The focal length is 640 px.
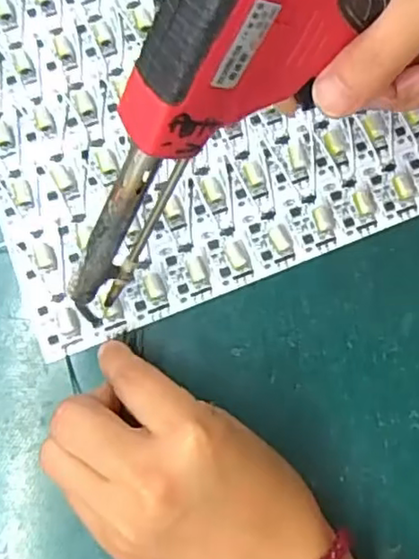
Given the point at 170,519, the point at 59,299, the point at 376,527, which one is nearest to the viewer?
the point at 170,519

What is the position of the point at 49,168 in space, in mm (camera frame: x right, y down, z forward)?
(-82, -58, 338)

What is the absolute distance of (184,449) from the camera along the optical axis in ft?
0.774

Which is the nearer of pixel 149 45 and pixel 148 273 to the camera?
pixel 149 45

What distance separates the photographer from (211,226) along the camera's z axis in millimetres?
328

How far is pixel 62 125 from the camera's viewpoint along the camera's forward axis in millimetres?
342

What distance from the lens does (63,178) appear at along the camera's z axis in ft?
1.102

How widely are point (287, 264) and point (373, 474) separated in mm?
108

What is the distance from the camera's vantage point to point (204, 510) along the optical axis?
9.35 inches

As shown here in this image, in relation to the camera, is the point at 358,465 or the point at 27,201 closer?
the point at 358,465

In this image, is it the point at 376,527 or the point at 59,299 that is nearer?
the point at 376,527

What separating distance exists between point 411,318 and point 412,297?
0.034ft

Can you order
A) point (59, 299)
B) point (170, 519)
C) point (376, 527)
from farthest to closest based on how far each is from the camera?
point (59, 299) > point (376, 527) > point (170, 519)

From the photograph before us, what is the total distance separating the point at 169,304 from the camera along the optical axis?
32.2 cm

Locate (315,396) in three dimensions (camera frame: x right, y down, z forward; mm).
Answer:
(51, 56, 309)

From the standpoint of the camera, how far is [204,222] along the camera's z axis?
0.329m

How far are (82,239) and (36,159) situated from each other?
0.051 m

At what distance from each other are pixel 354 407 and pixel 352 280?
0.062 metres

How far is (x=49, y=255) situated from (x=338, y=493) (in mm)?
181

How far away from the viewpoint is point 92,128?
0.341 m

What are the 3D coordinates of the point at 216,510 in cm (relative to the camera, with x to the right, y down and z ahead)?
(0.3, 8.4, 23.9)

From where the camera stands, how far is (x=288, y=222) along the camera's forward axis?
326 millimetres

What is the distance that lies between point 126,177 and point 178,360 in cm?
10.8
